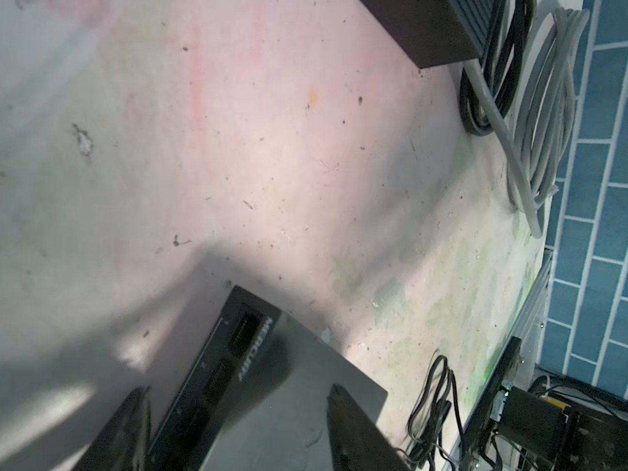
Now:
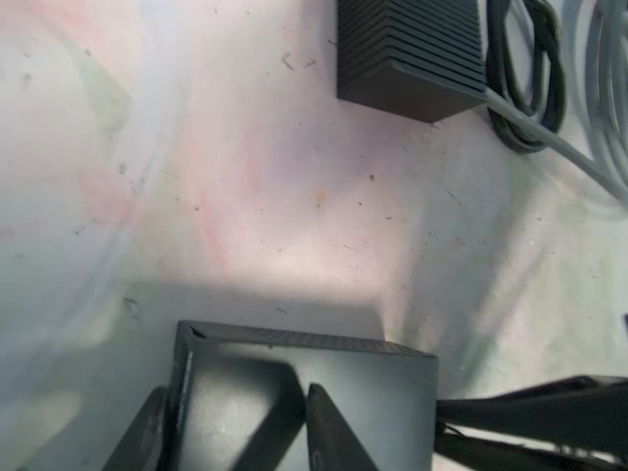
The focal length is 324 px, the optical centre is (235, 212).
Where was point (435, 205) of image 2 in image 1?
[400, 152]
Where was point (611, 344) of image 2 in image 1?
[469, 313]
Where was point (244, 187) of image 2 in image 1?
[242, 48]
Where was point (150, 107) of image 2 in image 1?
out of view
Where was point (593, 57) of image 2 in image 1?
[534, 72]
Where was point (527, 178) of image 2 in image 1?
[465, 158]
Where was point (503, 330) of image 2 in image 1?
[411, 282]
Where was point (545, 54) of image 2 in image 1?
[513, 46]
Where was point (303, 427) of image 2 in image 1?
moved
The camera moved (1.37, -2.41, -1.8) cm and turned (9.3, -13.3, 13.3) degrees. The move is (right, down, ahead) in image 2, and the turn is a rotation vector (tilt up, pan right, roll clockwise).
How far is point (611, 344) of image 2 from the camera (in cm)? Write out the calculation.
In image 1: (469, 313)
Lens distortion: small, but non-square pixels can throw off triangulation
Depth by eye ≈ 26.1 cm
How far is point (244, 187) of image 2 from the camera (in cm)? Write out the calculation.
In image 1: (242, 48)
Lens distortion: small, but non-square pixels can throw off triangulation
Depth by eye ≈ 12.3 cm
